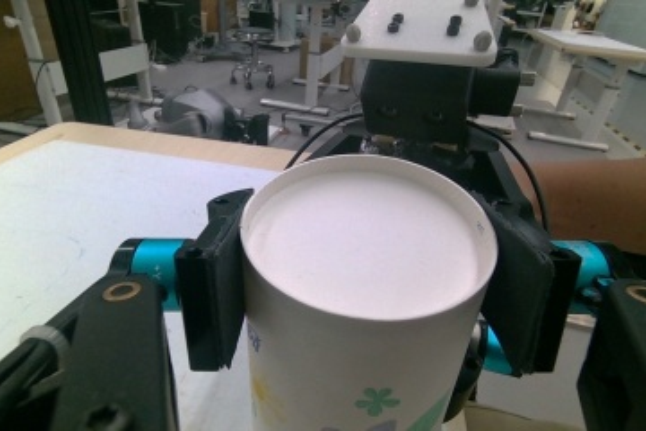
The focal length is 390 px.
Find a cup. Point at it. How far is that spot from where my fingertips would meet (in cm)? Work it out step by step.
Where the fingertips would meet: pixel (356, 240), depth ≈ 11.4 cm
Cup: pixel (368, 239), depth ≈ 8.6 cm
Forward = object depth - fingertip depth = 8.6 - 11.4 = -2.8 cm
Right of the fingertips ≈ 0.0 cm
Down from the fingertips ≈ -0.2 cm
Straight-line distance = √(forward² + right² + down²) = √((-2.8)² + 0.0² + (-0.2)²) = 2.8 cm
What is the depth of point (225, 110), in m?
1.97
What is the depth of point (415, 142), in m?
0.17
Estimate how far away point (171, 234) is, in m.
0.37
